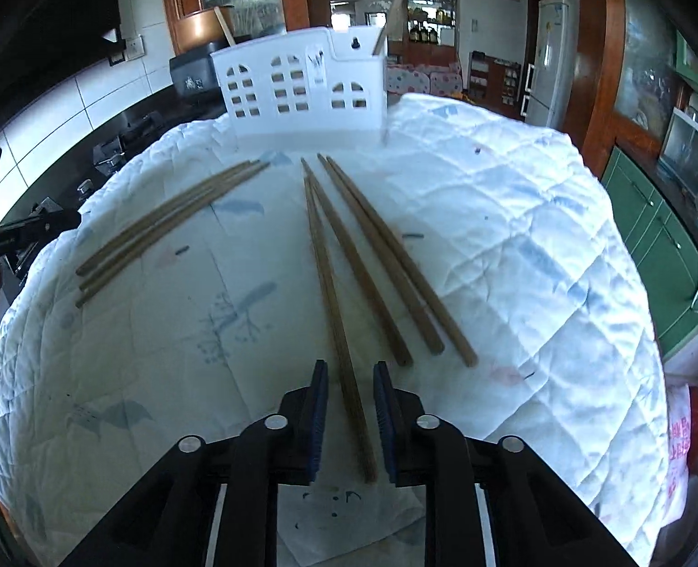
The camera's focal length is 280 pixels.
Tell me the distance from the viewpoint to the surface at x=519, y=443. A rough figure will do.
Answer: 0.06 metres.
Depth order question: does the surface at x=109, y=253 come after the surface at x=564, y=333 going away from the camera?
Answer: Yes.
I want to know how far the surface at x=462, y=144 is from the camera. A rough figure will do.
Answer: 0.29 metres.
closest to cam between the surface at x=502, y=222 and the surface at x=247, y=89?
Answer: The surface at x=502, y=222.
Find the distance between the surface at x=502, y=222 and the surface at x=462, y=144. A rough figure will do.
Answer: 0.15 metres.
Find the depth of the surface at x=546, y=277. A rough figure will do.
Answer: 0.16 metres.
